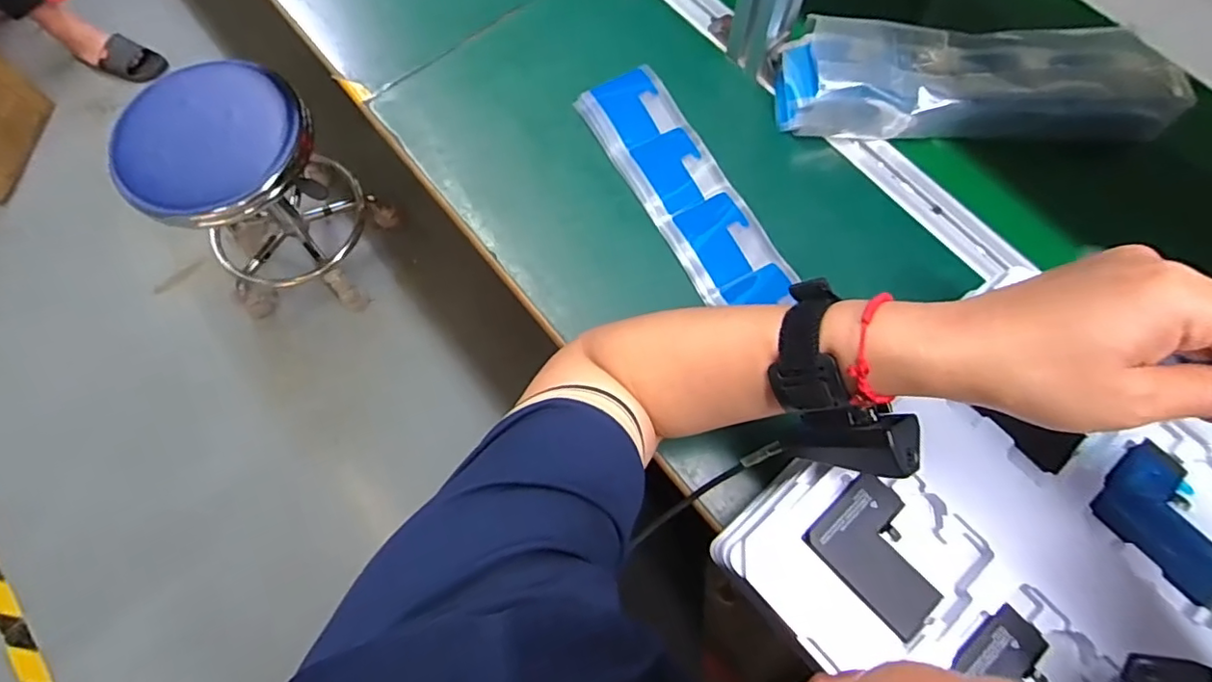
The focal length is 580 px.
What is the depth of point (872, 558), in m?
0.333
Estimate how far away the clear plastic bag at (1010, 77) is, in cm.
50.2
